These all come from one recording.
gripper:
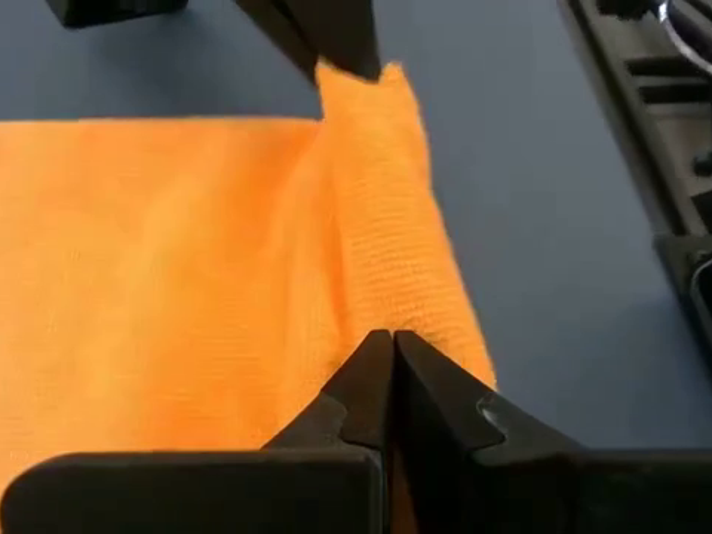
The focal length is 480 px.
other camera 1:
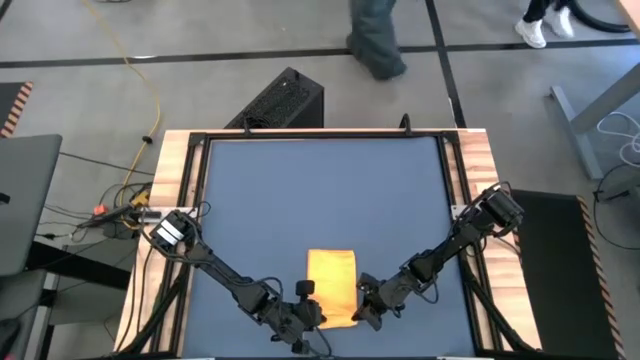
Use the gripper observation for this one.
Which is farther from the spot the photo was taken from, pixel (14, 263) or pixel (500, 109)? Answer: Pixel (500, 109)
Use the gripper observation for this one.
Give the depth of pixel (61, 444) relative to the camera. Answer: 10.0 centimetres
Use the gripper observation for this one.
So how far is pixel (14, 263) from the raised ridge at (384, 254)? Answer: 9.5 centimetres
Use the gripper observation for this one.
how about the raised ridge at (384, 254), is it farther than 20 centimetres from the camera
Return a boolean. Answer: False
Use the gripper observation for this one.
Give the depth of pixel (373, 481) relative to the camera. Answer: 3.7 centimetres
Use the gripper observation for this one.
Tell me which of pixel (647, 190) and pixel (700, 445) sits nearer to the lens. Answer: Pixel (700, 445)
